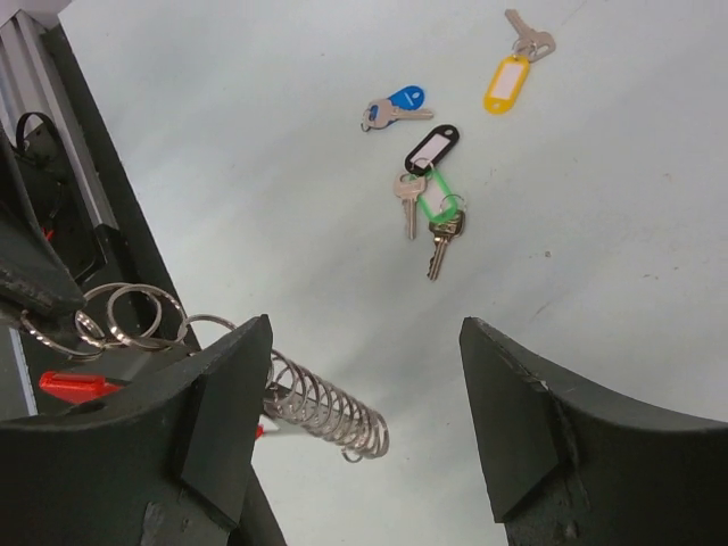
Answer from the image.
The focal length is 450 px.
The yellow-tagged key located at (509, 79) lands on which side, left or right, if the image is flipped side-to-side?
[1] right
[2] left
2
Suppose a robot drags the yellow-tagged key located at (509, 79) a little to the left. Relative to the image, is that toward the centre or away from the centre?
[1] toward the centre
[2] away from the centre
1
